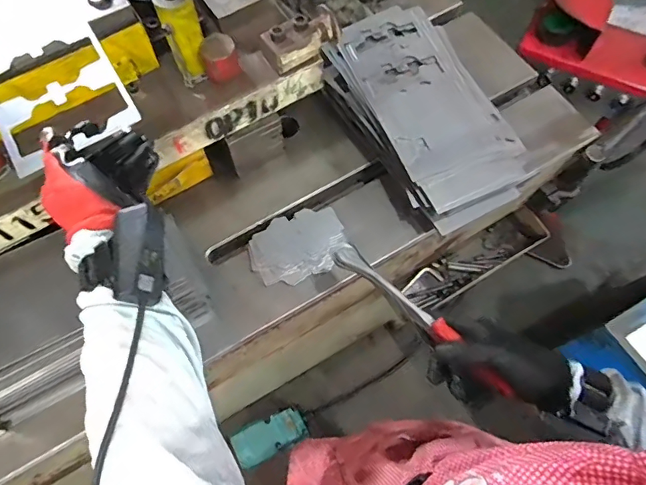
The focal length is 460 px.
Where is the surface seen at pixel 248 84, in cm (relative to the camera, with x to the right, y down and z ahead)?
(-9.0, -18.9, 55.2)

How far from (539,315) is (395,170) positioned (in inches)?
52.73

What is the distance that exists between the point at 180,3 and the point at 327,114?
25.8 centimetres

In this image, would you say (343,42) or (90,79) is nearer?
(90,79)

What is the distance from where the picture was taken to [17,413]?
0.517m

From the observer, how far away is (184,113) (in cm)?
53.2

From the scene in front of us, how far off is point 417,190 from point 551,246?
1.347 m

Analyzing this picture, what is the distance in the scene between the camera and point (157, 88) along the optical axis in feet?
1.785

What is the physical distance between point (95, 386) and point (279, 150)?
17.17 inches

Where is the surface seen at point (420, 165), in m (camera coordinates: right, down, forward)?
(0.119, -0.095, 0.578)

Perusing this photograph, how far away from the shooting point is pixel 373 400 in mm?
1381

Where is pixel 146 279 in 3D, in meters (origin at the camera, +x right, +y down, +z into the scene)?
(-0.125, 0.026, 0.323)

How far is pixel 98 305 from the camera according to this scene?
13.16 inches

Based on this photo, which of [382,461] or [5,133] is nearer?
[5,133]

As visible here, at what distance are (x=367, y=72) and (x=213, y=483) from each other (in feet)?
1.766

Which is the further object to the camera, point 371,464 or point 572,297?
point 572,297

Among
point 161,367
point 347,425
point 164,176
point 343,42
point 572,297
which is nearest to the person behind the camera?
point 161,367

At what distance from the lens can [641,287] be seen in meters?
1.667

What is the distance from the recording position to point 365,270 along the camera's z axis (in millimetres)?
492

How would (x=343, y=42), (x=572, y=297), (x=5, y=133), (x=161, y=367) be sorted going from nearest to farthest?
(x=161, y=367)
(x=5, y=133)
(x=343, y=42)
(x=572, y=297)

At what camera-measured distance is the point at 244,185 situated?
65.3cm

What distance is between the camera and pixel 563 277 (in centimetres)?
172.4

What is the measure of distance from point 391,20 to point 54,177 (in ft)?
1.703
